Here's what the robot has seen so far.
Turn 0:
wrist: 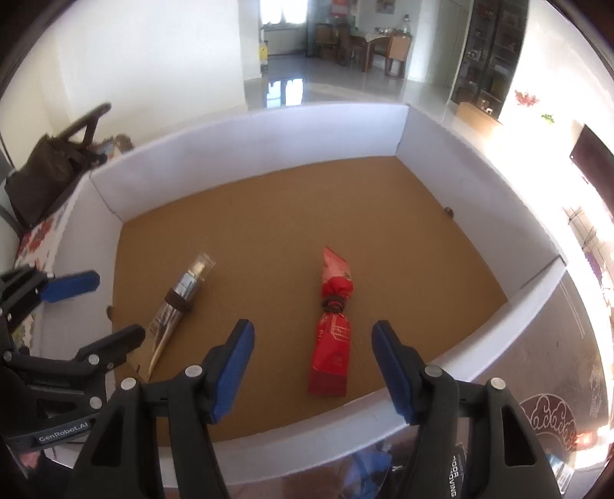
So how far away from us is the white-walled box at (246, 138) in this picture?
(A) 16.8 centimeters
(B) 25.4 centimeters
(B)
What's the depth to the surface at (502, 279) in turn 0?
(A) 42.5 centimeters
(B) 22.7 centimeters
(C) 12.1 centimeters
(B)
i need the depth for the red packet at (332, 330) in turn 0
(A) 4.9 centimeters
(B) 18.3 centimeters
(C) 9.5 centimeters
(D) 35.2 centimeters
(B)
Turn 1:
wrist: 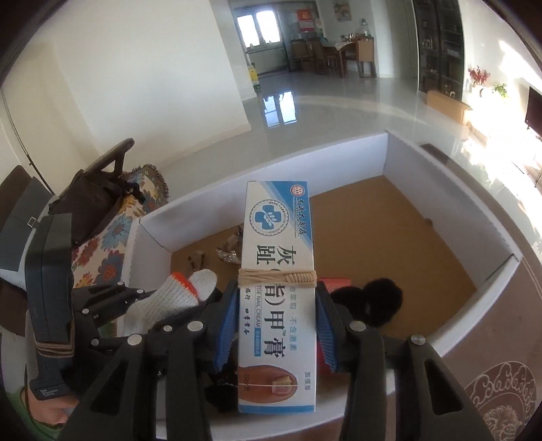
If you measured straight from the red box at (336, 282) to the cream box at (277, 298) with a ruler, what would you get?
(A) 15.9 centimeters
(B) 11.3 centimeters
(A)
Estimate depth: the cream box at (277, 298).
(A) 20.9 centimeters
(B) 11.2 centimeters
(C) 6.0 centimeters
(B)
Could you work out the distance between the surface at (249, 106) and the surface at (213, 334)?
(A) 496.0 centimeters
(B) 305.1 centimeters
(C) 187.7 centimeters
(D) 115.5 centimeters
(B)
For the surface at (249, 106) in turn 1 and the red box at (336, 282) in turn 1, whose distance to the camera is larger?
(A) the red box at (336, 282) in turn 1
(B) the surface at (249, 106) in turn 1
(B)
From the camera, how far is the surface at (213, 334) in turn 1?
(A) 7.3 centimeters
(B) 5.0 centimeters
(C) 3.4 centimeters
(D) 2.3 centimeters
(A)
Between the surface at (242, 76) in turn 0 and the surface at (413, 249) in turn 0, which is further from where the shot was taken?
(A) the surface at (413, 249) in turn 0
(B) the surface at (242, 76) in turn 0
(B)
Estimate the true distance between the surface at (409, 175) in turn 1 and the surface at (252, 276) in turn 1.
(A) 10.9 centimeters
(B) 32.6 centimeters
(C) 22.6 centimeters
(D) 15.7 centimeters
(B)
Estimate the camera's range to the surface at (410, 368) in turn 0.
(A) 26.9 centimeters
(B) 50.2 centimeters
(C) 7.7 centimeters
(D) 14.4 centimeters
(C)
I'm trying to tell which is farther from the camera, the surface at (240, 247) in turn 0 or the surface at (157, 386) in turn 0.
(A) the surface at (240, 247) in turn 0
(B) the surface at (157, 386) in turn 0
(A)
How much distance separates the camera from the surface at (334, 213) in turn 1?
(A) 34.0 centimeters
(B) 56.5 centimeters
(A)
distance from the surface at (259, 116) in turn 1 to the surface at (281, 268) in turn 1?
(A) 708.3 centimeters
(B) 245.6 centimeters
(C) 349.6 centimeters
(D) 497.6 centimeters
(B)
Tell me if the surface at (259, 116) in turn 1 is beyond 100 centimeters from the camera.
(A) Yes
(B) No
(A)
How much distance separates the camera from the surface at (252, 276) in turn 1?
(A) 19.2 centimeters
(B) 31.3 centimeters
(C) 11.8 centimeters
(C)
